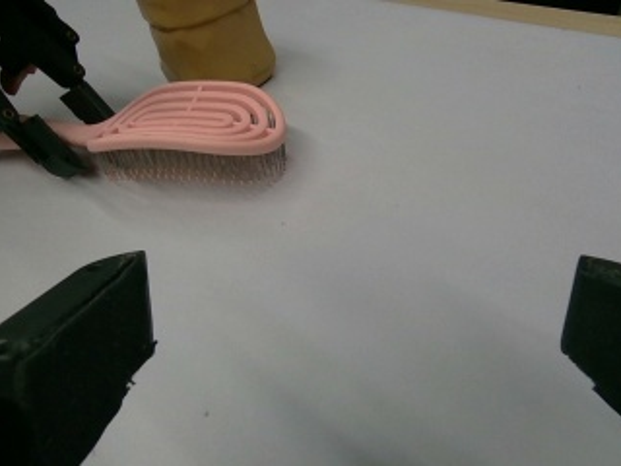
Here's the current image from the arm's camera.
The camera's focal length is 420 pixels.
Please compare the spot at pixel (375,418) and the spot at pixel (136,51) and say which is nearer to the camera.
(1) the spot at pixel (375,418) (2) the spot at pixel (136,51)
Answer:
1
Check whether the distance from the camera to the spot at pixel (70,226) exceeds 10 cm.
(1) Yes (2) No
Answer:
1
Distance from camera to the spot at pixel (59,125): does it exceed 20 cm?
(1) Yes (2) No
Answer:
1
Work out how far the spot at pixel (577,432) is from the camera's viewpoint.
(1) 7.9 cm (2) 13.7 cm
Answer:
2
